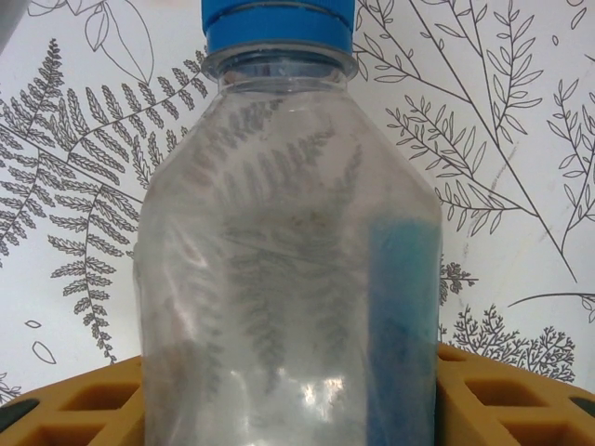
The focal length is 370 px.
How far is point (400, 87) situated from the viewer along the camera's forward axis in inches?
4.22

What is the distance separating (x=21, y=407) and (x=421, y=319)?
6.9 cm

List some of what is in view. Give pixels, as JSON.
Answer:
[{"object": "clear plastic bottle", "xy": [289, 261]}]

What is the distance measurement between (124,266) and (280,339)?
0.247 ft

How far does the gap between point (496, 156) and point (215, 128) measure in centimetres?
8.9

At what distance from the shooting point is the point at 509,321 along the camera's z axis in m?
0.113

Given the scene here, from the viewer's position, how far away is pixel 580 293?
113 mm

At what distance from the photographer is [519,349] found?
4.46 inches

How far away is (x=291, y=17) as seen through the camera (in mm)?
63

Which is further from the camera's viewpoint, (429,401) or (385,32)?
(385,32)

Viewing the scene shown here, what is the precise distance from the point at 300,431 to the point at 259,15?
66 mm

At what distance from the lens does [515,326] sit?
113 millimetres

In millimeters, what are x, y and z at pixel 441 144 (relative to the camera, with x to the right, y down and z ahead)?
(44, -23, 109)

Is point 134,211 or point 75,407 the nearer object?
point 75,407

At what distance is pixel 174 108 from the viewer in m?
0.106

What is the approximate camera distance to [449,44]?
0.107 m

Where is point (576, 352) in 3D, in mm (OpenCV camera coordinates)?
(89, 41, 114)
